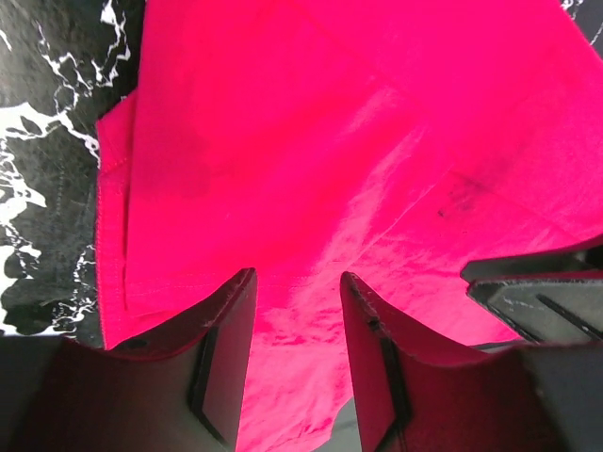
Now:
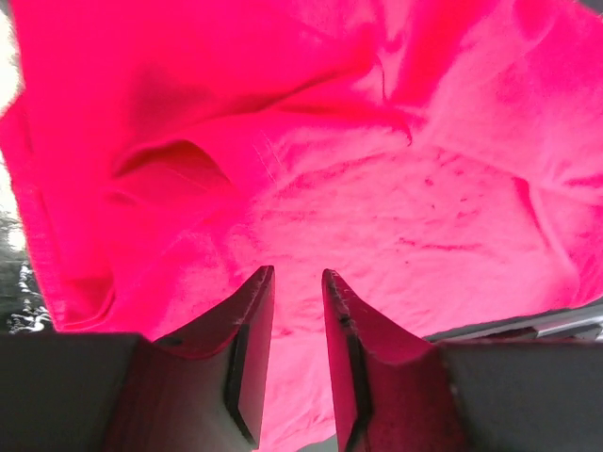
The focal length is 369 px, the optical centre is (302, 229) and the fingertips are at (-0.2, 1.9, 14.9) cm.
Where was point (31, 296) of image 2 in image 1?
[81, 286]
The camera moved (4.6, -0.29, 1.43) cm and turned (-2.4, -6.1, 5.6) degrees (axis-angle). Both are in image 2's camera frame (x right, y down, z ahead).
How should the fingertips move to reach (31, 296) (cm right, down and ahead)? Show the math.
In image 1: (81, 286)
Lens distortion: small
With the camera's turn undone = (81, 286) rotated by (2.4, 6.1, -5.6) degrees = (138, 286)
Parallax in x = 138 - 31 = 107 px
Pixels from centre = 138 - 302 = -164 px
Depth = (focal length * move right - pixels from centre * move ahead) / parallax = (369 * 4.6 - (-164) * 1.43) / 107 = (1697.4 - (-234.52)) / 107 = 1931.92 / 107 = 18.1 cm
Right of the camera ≈ -13.5 cm
Down from the camera ≈ 3.3 cm
From the fingertips = (right, down, depth) - fingertips = (-13.5, 3.3, 18.1) - (-0.2, 1.9, 14.9) = (-13.3, 1.4, 3.2) cm
Between the fingers? no
